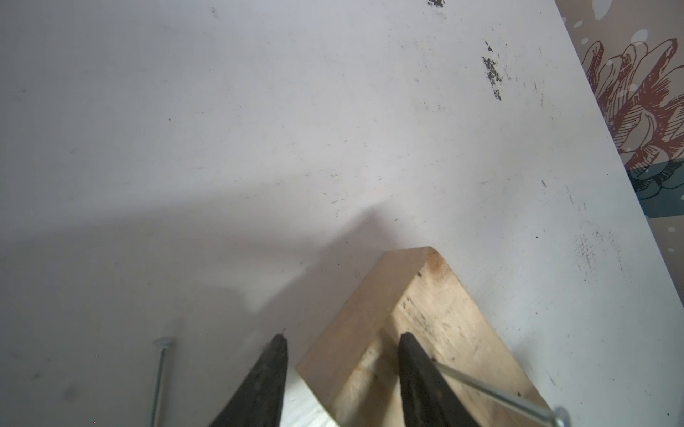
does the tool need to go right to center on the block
Yes
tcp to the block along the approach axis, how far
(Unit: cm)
1.5 centimeters
